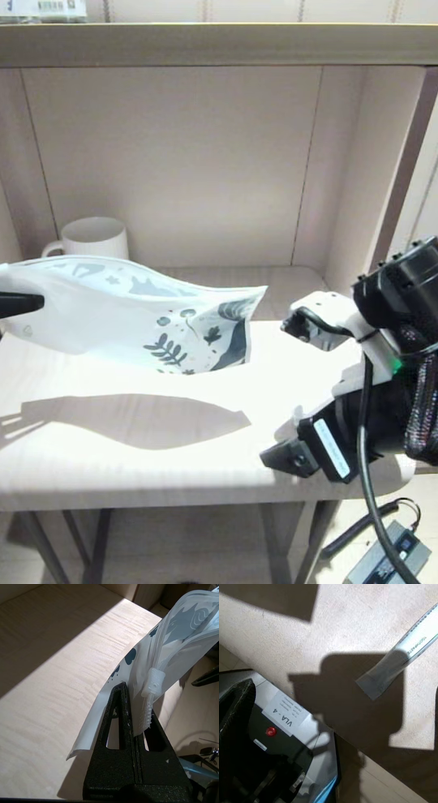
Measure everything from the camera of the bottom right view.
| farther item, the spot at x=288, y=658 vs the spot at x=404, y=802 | spot at x=404, y=802 |
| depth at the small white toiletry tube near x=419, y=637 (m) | 0.124 |
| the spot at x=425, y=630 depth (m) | 0.124 |
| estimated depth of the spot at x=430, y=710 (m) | 0.135 |
